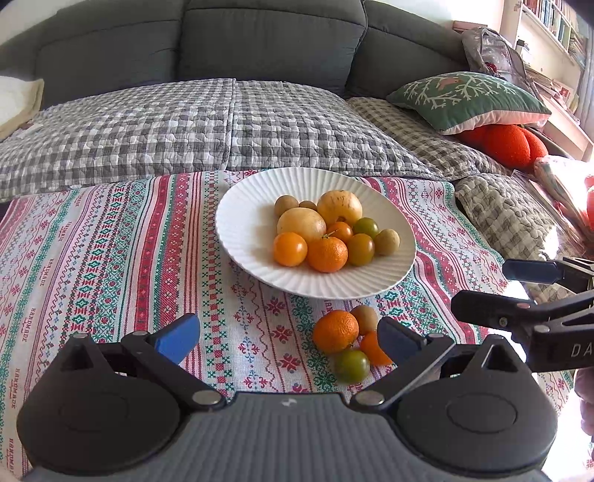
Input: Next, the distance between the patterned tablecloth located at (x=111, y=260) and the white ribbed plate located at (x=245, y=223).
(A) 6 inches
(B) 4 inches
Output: A
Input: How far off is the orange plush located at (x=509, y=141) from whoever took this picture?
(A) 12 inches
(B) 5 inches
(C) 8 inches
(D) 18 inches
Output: D
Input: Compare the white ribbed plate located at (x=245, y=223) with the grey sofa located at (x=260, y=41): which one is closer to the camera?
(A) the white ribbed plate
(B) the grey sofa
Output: A
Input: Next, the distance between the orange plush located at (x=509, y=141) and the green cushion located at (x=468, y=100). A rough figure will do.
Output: 6 inches.
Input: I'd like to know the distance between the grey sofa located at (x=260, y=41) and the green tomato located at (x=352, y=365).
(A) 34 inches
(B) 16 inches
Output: A
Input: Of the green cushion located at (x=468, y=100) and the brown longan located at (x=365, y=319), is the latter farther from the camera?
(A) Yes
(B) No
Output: B
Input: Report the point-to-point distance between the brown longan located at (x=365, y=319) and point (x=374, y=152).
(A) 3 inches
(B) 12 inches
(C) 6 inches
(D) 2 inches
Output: B
